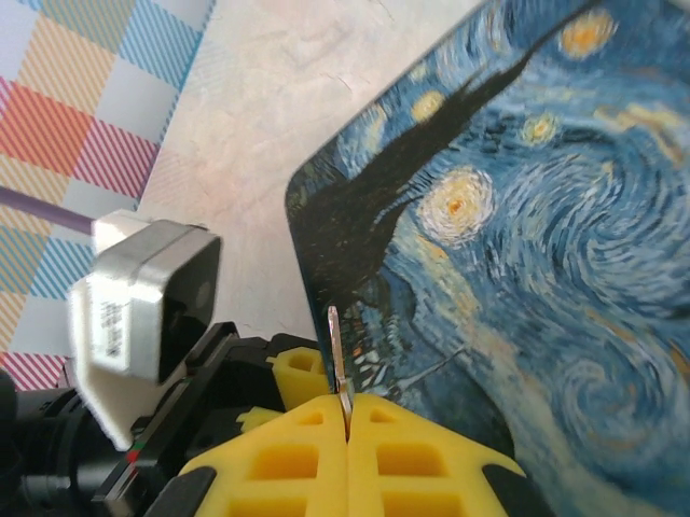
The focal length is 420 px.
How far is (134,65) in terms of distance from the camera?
58.1cm

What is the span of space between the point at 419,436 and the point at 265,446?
0.086 feet

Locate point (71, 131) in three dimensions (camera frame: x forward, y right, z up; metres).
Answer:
(0.560, -0.358, 0.171)

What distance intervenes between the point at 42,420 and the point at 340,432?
0.163m

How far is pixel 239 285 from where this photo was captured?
13.50 inches

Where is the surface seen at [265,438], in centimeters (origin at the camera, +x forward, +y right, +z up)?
(7.2, -1.3, -3.1)

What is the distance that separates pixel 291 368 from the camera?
0.570 ft

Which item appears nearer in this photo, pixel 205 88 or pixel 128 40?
pixel 205 88

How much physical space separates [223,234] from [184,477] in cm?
33.8

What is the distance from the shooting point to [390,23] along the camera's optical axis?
28.9 cm

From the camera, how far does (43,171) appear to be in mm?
553

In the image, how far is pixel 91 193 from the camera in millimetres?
595

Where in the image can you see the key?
[337, 361]

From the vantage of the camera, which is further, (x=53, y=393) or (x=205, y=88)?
(x=205, y=88)

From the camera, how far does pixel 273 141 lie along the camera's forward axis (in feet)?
1.184

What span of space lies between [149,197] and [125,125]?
0.434ft

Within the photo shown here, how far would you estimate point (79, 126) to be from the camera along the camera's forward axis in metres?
0.563

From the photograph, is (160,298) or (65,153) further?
(65,153)
